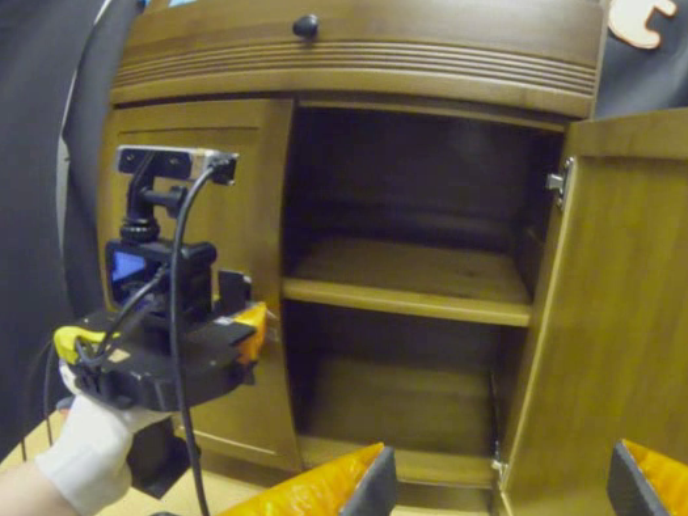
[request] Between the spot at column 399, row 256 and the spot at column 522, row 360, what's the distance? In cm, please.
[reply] 24.9 centimeters
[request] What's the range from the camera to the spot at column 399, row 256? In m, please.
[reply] 0.595 meters
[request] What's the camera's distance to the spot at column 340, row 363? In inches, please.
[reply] 32.3 inches
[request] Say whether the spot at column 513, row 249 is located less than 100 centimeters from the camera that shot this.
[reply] yes
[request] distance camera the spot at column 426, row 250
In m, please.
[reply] 0.629 meters
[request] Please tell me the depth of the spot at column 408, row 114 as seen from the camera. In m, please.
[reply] 0.372 meters
